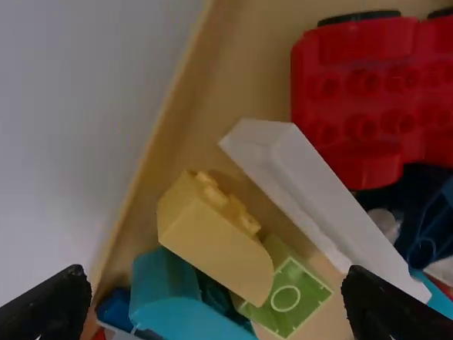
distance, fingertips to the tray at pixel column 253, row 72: 79 mm
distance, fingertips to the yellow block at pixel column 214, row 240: 13 mm
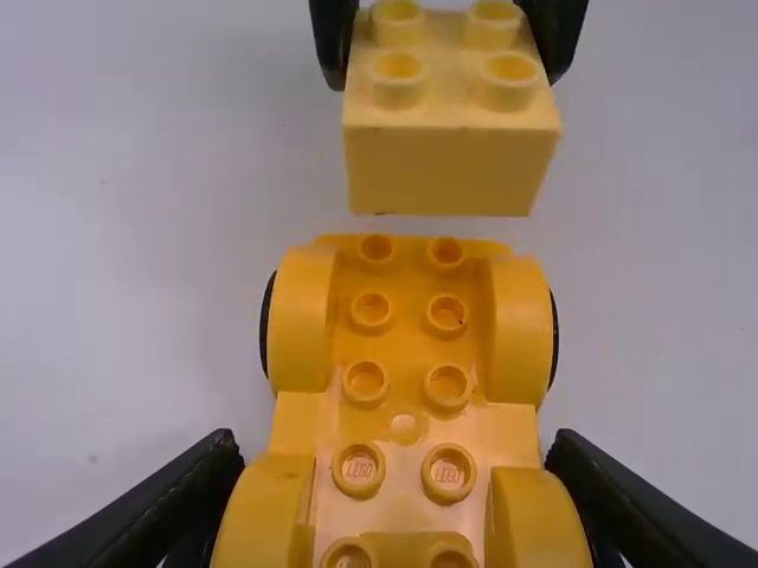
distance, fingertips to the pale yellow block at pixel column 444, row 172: 58 mm
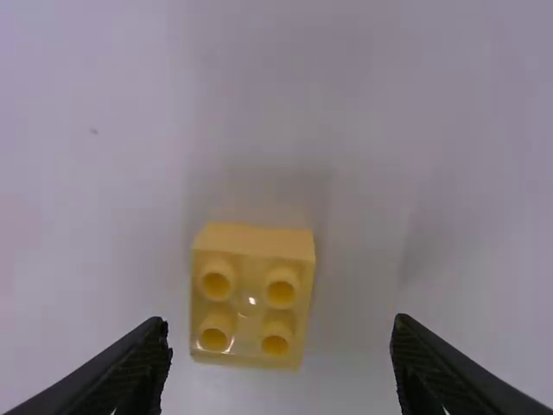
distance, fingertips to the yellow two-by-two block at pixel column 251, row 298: 16 mm
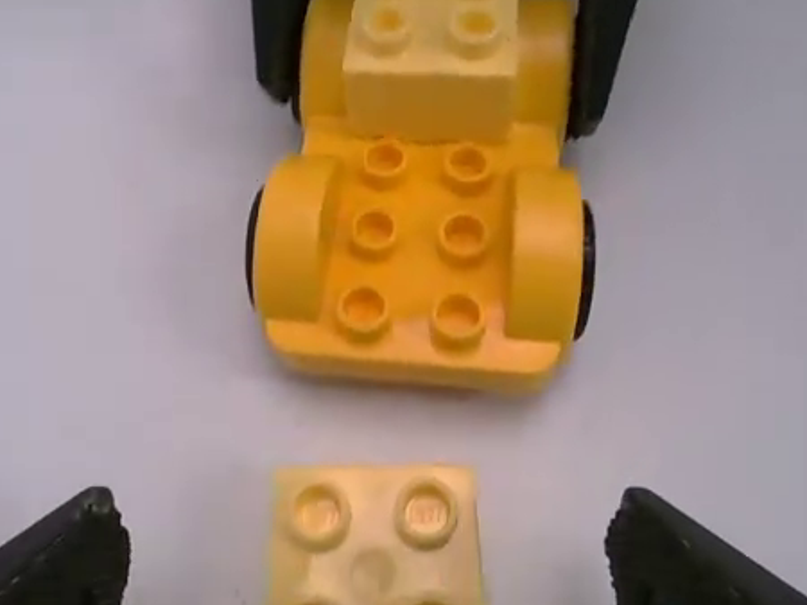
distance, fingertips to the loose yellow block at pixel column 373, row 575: 12 mm
